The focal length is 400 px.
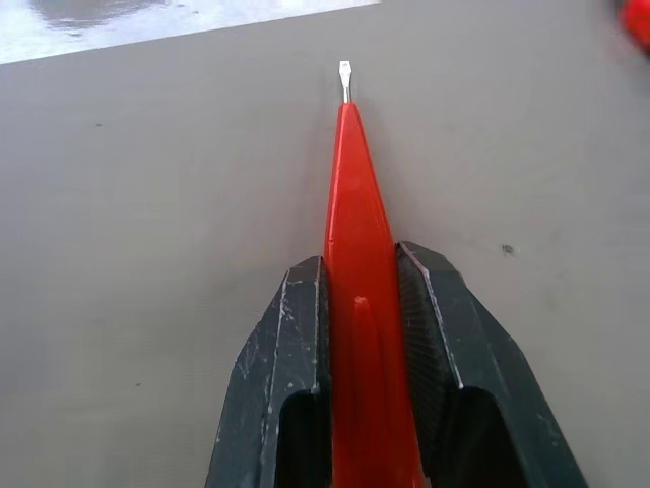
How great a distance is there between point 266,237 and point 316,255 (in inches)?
0.55

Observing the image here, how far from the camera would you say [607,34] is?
141 millimetres

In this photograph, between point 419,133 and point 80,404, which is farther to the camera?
point 419,133

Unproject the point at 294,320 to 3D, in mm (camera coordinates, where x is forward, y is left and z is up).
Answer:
(70, 5, -13)

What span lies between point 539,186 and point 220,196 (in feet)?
0.296

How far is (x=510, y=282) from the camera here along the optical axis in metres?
0.100

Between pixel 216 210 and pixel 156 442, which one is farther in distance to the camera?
pixel 216 210

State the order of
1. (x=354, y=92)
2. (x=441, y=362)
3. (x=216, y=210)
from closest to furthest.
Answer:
(x=441, y=362) → (x=216, y=210) → (x=354, y=92)

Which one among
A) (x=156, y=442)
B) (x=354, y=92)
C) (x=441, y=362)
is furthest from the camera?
(x=354, y=92)

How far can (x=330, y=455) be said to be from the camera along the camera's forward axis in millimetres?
68

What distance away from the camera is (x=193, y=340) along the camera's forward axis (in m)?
0.092

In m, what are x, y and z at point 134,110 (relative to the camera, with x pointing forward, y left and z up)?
(0.127, 0.061, 0.043)

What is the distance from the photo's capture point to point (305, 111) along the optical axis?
0.125m

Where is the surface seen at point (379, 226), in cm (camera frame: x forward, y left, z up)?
(9.5, -1.3, 0.4)

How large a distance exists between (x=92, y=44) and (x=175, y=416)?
133 millimetres

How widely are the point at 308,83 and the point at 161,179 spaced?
55mm

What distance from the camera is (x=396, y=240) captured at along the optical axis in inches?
4.12

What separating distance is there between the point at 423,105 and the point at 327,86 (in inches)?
1.22

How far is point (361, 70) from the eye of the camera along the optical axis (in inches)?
5.24

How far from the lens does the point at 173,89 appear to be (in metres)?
0.130

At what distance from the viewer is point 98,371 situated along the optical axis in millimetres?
90

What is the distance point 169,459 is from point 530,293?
0.091 meters
